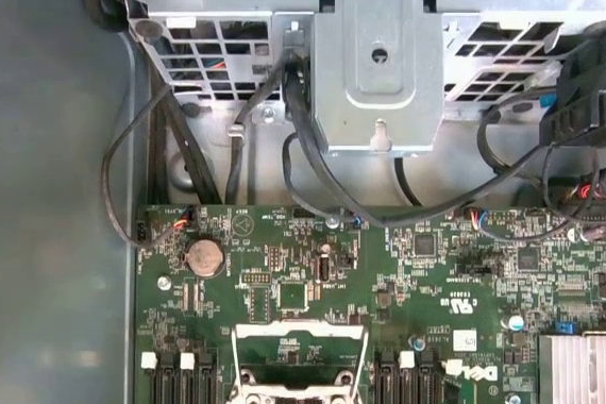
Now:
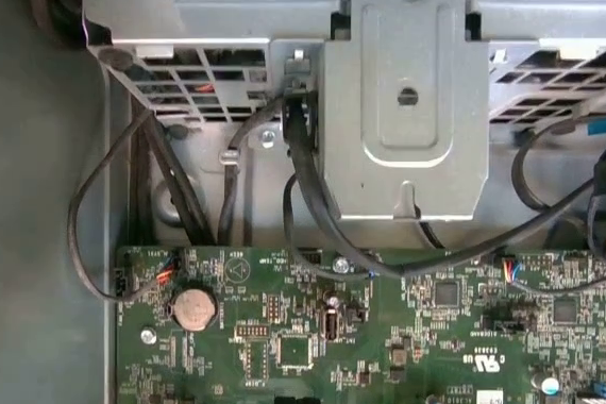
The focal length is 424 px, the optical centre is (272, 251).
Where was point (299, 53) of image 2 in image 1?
[295, 25]
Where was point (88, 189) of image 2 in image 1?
[117, 149]
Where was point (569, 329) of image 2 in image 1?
[532, 275]
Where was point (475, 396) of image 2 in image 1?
[452, 335]
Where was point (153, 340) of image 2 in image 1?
[168, 286]
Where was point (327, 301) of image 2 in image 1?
[321, 249]
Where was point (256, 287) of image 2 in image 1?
[259, 240]
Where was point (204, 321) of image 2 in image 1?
[214, 268]
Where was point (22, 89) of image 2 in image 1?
[74, 54]
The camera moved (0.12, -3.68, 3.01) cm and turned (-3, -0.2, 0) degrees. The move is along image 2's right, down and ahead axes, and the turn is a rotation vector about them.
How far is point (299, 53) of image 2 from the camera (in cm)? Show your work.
Match in image 1: (295, 25)
Lens distortion: small
With the camera's turn undone = (295, 25) rotated by (3, 0.2, 0) degrees = (297, -4)
Parallax in y = -4 − 53 = -57 px
Pixels from centre = -4 − 251 = -255 px
Depth = (focal length × move down − pixels from centre × move ahead) ÷ parallax = (424 × (-3.68) − (-255) × 3.01) ÷ (-57) = (-1560.32 − (-767.55)) ÷ (-57) = -792.77 ÷ (-57) = 13.9 cm
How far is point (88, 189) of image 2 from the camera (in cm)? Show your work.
Match in image 1: (117, 149)
Lens distortion: small
With the camera's turn undone = (117, 149) rotated by (3, 0.2, 0) degrees = (116, 125)
Parallax in y = 125 − 189 = -64 px
Pixels from centre = 125 − 251 = -126 px
Depth = (focal length × move down − pixels from centre × move ahead) ÷ parallax = (424 × (-3.68) − (-126) × 3.01) ÷ (-64) = (-1560.32 − (-379.26)) ÷ (-64) = -1181.06 ÷ (-64) = 18.5 cm
